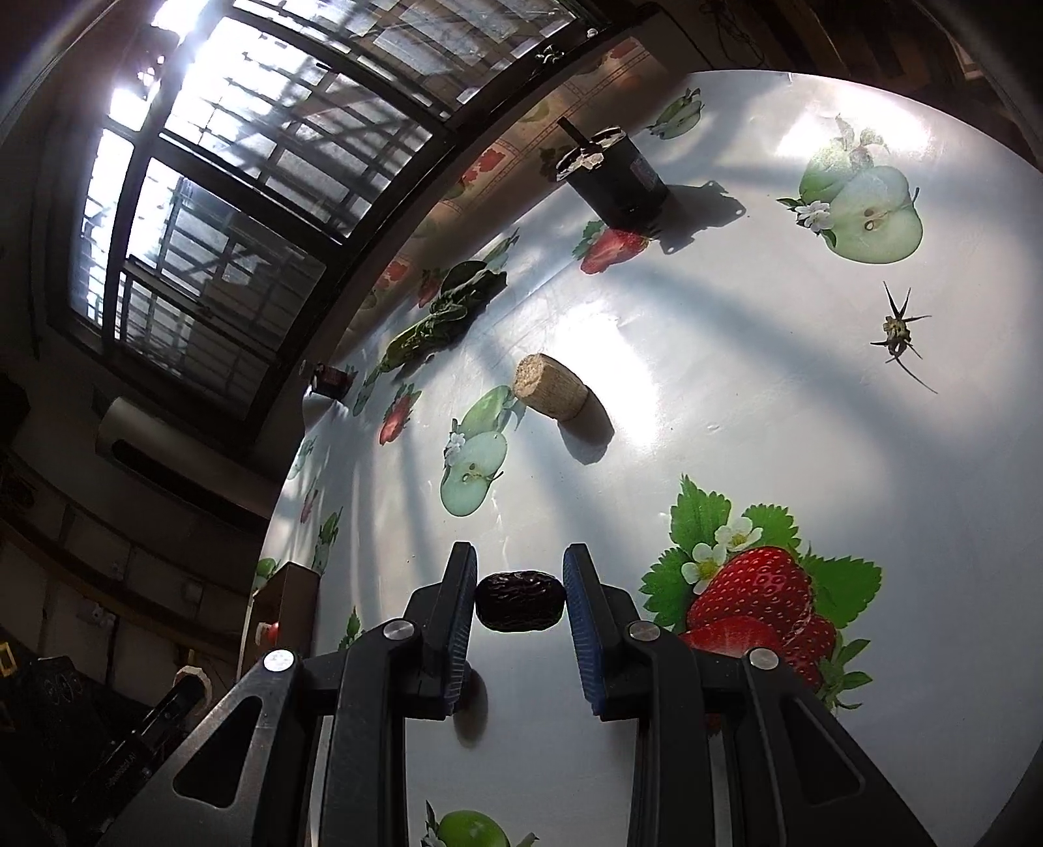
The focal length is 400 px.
Question: If a function returns true when its first argument is nearer the camera, does `check(the beige cork-like cylinder at x=545, y=384, the dark wrinkled date)` return true?
(A) yes
(B) no
Answer: (B) no

Question: Does the beige cork-like cylinder at x=545, y=384 miss out on being the less distant of it and the dark wrinkled date from the lens?
(A) no
(B) yes
Answer: (B) yes

